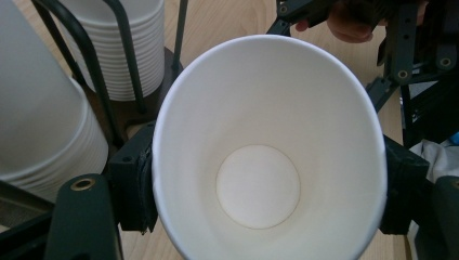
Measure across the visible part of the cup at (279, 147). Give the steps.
Real size: about 6.9 cm
Opposite edges: (153, 147), (384, 147)
Apparent size = 384 - 153 = 231 px
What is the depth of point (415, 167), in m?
0.07
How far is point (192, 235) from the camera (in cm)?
6.9
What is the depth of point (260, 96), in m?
0.10
